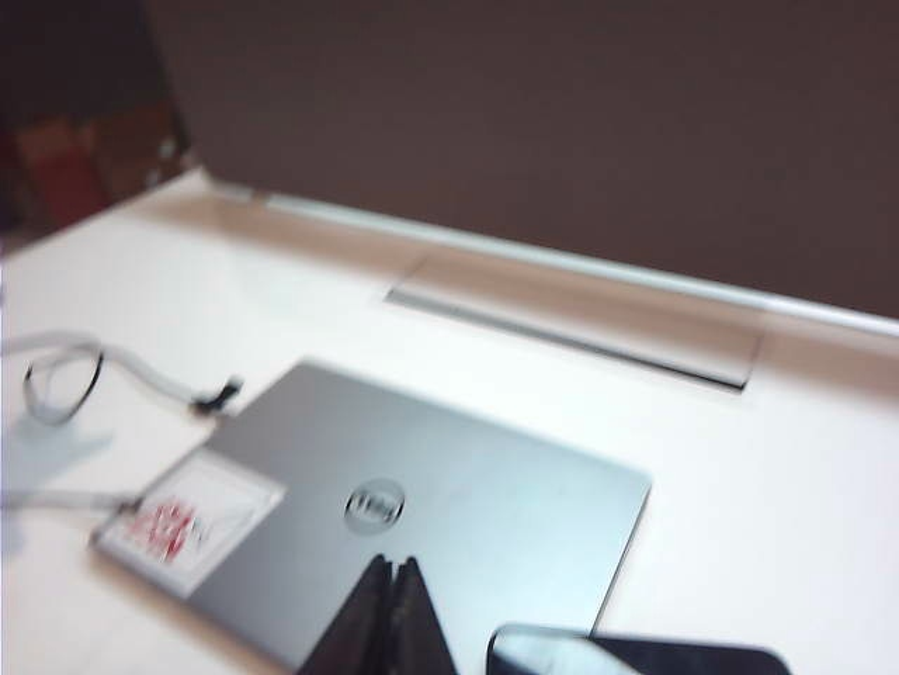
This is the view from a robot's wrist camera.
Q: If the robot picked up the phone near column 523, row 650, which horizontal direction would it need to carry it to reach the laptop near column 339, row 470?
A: Left.
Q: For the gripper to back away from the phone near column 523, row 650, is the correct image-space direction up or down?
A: Up.
